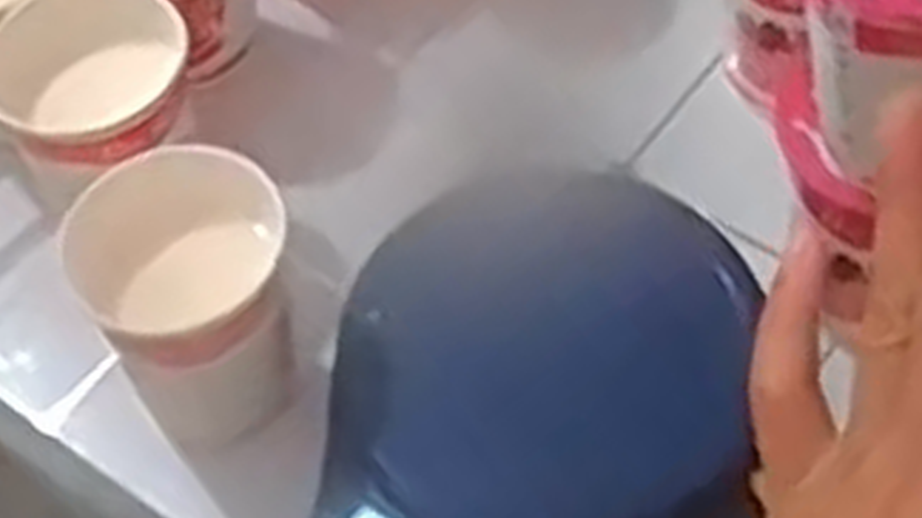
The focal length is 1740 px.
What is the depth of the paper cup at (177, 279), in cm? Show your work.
Opposite edges: (185, 142), (185, 451)
Physical size ≈ 9.8 cm
Size in the image = 451 - 142 = 309 px
Depth = focal length * physical size / size in the image = 1740 * 9.8 / 309 = 55.2 cm
